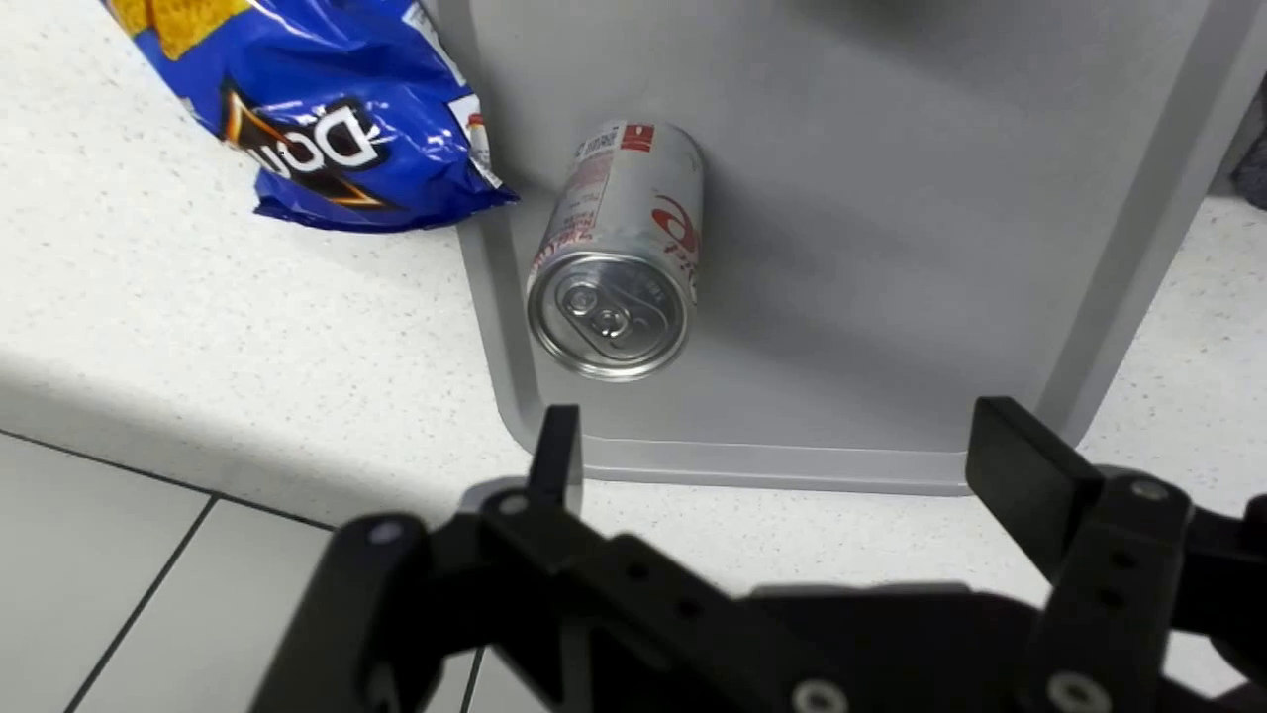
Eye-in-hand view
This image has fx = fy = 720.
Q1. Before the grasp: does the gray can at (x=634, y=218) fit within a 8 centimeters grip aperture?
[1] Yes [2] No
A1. [1]

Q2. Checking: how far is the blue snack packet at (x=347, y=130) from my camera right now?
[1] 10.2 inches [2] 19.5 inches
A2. [1]

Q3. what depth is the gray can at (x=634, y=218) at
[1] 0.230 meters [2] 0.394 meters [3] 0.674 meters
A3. [1]

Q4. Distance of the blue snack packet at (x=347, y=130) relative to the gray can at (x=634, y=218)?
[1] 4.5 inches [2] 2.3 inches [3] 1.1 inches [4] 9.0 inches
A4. [1]

